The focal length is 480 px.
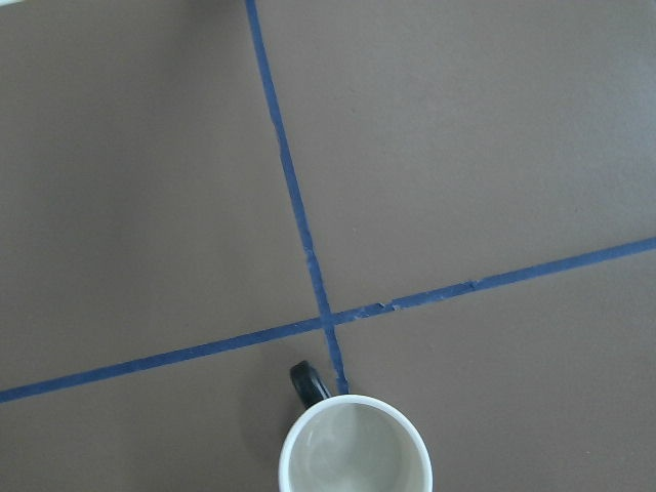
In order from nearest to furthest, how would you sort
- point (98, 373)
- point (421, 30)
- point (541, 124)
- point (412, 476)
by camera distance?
point (412, 476) → point (98, 373) → point (541, 124) → point (421, 30)

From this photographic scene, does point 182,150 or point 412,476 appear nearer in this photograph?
point 412,476

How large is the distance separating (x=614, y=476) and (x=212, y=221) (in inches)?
15.33

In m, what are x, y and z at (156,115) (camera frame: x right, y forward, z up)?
(-0.167, 0.462, 0.129)

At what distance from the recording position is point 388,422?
38.3cm

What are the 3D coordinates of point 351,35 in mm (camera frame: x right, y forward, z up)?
(23, 474, 212)

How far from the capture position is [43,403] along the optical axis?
0.40 m

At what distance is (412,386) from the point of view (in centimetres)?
39.0

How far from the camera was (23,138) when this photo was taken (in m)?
0.46

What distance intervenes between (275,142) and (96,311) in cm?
22.0

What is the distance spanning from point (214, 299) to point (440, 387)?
204 millimetres

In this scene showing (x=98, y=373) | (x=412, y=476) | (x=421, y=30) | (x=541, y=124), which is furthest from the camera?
(x=421, y=30)

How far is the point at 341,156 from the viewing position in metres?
0.44

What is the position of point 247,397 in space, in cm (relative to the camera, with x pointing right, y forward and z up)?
(-6.6, 39.3, -12.3)

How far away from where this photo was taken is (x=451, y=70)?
460 millimetres

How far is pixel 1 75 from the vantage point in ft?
1.58

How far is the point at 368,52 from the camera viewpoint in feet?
1.54

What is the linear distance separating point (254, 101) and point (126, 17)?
17.1 cm

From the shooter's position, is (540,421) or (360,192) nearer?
(540,421)

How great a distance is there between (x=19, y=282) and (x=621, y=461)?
1.729 ft

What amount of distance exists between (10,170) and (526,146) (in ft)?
1.60

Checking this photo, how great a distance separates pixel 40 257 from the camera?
0.43m
